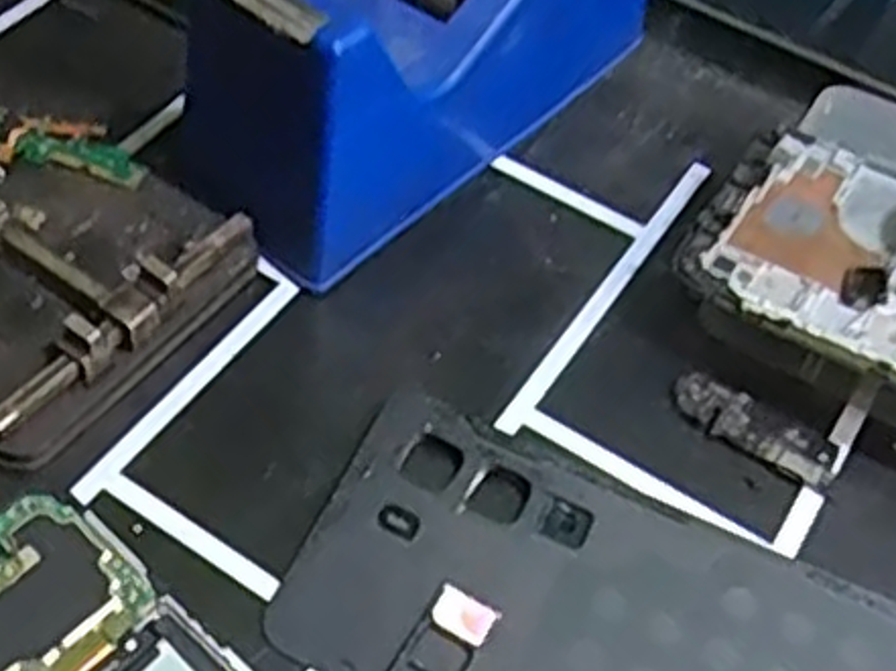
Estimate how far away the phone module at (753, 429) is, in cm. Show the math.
Edge pixels: (671, 389), (836, 475)
True size ≈ 4.7 cm
Size in pixels = √((836 - 671)² + (475 - 389)²) = 186 px
Focal length ≈ 1210 px
Distance from the camera = focal length · true size / size in pixels = 1210 · 4.7 / 186 = 30.6 cm
